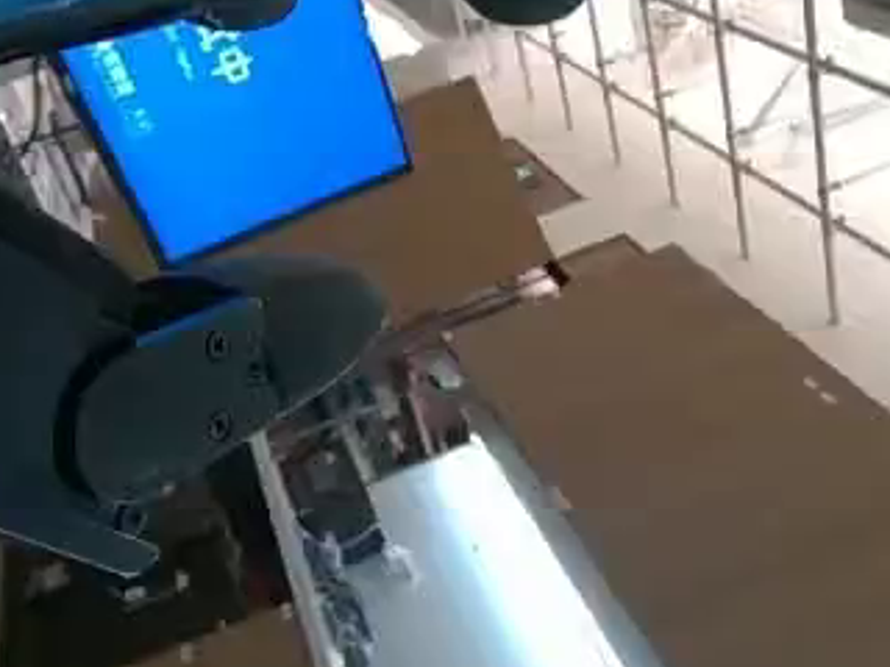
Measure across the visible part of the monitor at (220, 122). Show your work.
Real size ≈ 36.6 cm
Edges: (109, 161), (380, 68)
Size in the image = √((380 − 109)² + (161 − 68)²) = 287 px
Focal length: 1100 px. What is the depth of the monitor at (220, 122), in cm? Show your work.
Depth = focal length × real size ÷ size in the image = 1100 × 36.6 ÷ 287 = 140.3 cm
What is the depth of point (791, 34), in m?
4.040
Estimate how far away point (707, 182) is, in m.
4.748
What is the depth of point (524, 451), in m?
3.242
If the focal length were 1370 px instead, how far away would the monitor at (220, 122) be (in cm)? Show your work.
Depth = focal length × real size ÷ size in the image = 1370 × 36.6 ÷ 287 = 174.7 cm
